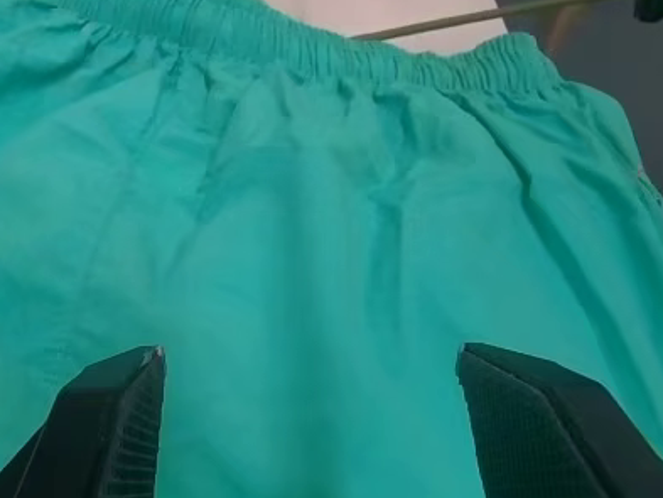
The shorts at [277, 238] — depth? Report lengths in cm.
19.9
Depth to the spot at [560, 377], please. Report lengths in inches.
3.4
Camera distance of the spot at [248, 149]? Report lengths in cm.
22.6
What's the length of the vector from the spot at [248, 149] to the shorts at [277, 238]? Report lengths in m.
0.042
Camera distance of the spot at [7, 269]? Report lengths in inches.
6.9
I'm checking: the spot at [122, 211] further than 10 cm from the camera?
yes
